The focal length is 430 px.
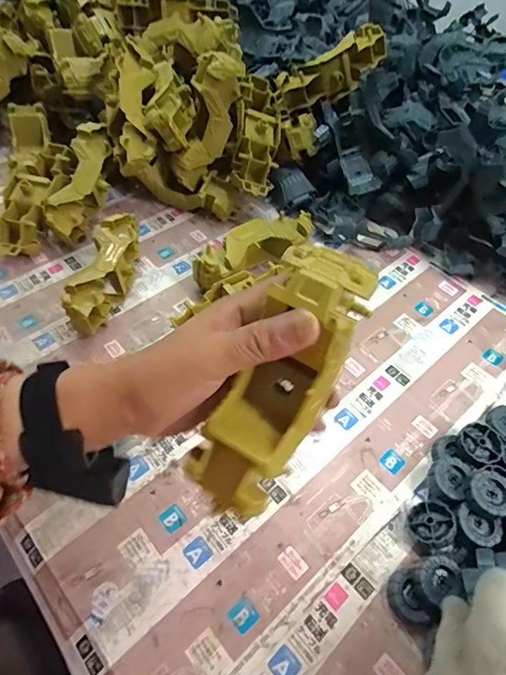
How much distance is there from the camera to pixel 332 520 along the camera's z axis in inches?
15.17

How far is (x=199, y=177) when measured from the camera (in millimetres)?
598

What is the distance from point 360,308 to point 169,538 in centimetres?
25.9

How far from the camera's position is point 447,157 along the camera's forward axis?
0.544m

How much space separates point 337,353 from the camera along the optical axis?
24.3cm

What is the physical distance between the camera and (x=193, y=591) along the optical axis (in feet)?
1.142

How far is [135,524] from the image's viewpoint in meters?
0.376

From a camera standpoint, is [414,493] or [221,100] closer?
[414,493]

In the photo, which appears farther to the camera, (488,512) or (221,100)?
(221,100)

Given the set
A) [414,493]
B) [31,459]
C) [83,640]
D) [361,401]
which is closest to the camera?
[31,459]

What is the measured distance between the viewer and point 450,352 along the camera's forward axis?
50.3cm

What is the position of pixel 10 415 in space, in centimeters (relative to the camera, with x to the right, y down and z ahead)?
(-13.9, 4.5, 24.9)

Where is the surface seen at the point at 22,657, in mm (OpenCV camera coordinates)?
(-199, 275, 372)

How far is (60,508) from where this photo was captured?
0.382 metres

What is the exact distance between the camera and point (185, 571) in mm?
357

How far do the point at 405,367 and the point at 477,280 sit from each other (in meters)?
0.191

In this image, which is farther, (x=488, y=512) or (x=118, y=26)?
(x=118, y=26)

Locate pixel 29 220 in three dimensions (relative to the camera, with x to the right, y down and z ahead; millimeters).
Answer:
(-285, -149, 551)

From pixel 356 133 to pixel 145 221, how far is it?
13.21 inches

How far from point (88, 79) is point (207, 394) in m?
0.593

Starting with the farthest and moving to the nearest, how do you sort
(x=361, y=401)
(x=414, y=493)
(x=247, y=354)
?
(x=361, y=401), (x=414, y=493), (x=247, y=354)

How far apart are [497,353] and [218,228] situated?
395 mm

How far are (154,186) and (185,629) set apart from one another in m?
0.521
